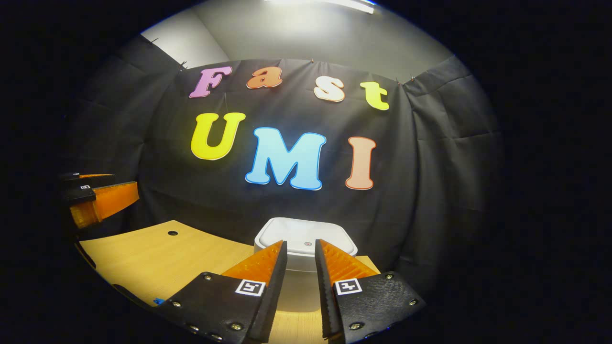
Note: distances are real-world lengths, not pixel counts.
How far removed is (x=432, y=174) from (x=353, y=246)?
2.250 ft

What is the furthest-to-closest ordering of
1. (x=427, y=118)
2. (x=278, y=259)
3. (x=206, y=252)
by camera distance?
(x=427, y=118)
(x=206, y=252)
(x=278, y=259)

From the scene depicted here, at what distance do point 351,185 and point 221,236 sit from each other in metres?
0.72

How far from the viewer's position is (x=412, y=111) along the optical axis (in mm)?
708

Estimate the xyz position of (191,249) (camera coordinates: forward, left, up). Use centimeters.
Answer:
(43.1, 46.5, -34.8)

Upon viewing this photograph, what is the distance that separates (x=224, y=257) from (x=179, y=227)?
1.168ft

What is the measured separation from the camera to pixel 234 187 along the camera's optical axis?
0.66m

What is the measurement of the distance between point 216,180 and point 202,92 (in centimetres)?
61.8

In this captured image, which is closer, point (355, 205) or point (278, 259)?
point (278, 259)

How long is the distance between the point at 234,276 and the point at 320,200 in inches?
24.63

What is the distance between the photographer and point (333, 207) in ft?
2.26

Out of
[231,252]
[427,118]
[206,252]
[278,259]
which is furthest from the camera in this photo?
[427,118]

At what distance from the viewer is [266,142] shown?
668mm

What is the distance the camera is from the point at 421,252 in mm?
524

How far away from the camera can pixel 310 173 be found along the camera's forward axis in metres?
0.68

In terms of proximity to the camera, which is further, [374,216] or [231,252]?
[374,216]

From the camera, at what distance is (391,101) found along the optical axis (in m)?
0.74

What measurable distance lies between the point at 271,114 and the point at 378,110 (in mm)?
608

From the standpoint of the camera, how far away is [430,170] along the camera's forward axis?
0.60m

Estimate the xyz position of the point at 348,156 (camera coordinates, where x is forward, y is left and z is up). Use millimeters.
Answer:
(707, -217, 104)

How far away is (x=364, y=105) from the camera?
729 millimetres

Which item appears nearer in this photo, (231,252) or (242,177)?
(231,252)

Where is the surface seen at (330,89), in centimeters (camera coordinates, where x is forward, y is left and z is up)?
(71.7, -14.7, 54.8)
